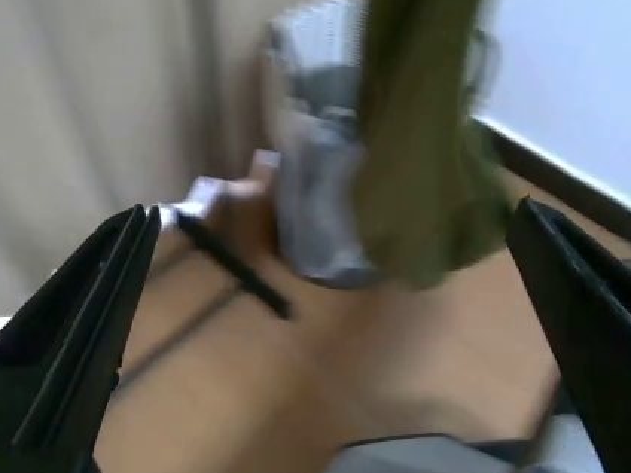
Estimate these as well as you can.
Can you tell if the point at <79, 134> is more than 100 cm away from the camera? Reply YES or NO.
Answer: NO.
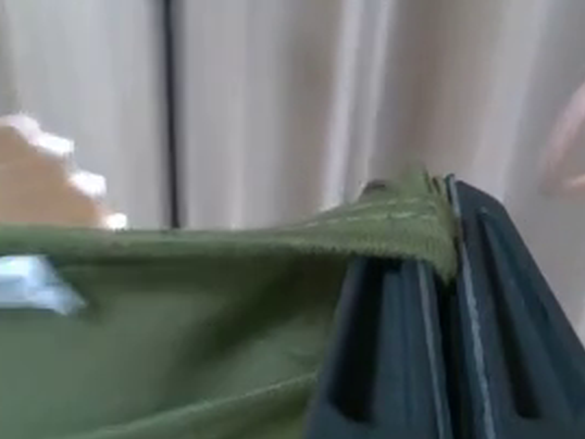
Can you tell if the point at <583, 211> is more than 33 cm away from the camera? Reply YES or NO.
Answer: YES.
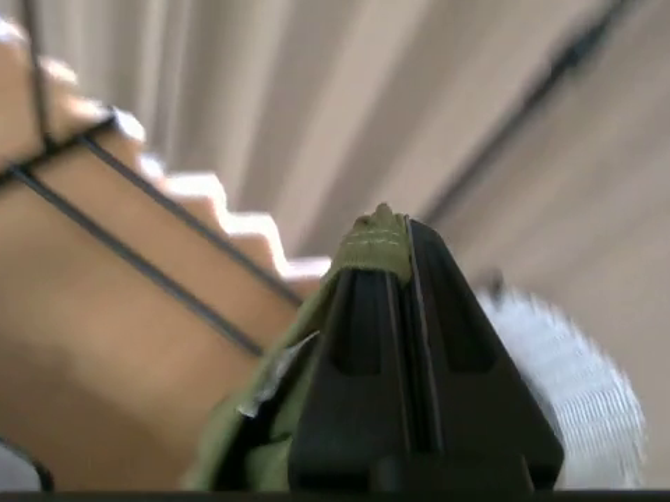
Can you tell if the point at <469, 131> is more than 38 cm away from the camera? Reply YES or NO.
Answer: YES.
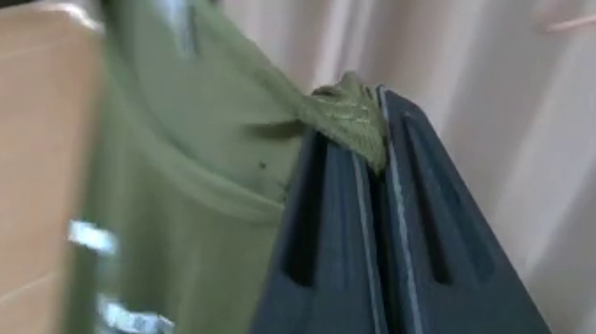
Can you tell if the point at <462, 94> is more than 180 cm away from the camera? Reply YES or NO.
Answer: NO.
